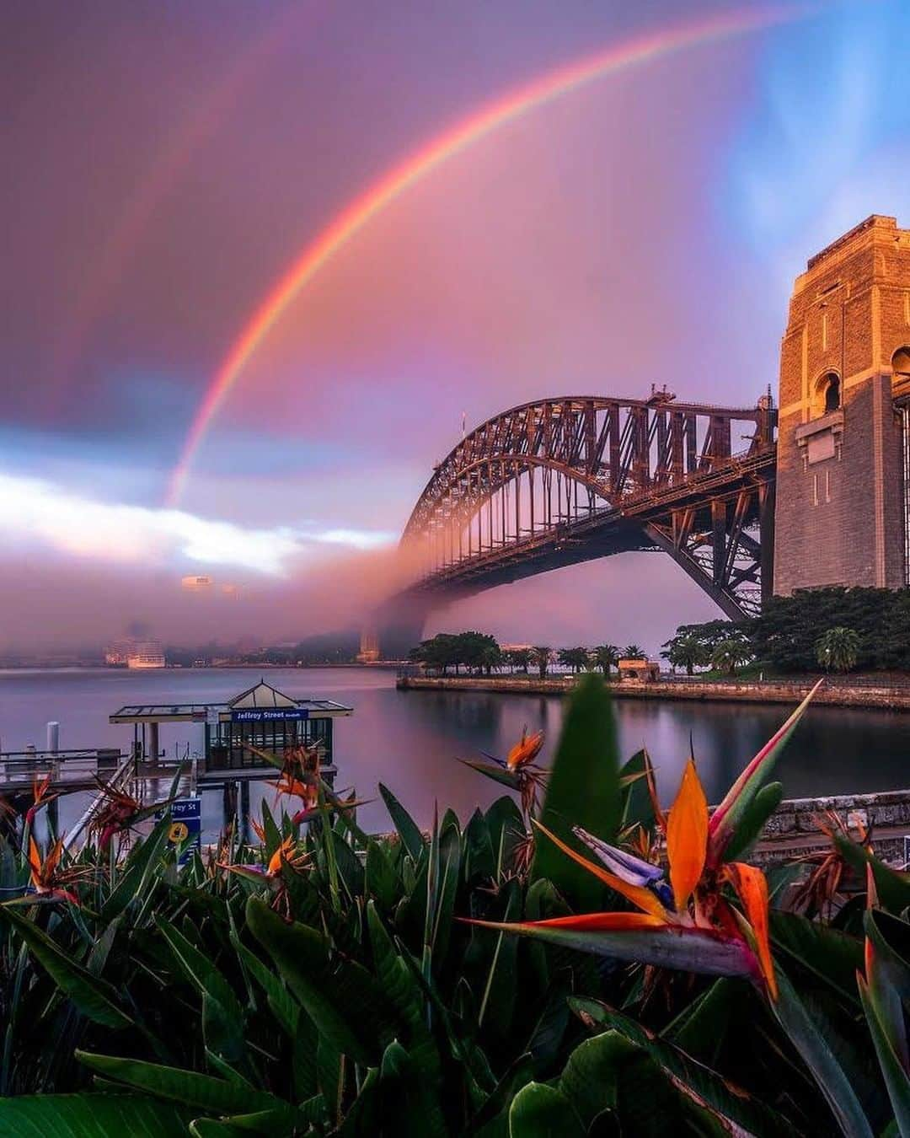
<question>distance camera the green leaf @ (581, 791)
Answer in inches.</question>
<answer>44.3 inches.</answer>
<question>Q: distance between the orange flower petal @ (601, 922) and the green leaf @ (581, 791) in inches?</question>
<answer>13.2 inches.</answer>
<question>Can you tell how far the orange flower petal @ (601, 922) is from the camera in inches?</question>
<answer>31.2 inches.</answer>
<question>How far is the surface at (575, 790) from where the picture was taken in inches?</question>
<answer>44.5 inches.</answer>
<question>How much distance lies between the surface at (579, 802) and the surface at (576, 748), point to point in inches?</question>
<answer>2.3 inches.</answer>
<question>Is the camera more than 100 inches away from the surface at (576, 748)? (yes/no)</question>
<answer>No.</answer>
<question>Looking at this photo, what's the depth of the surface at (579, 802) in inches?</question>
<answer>44.4 inches.</answer>
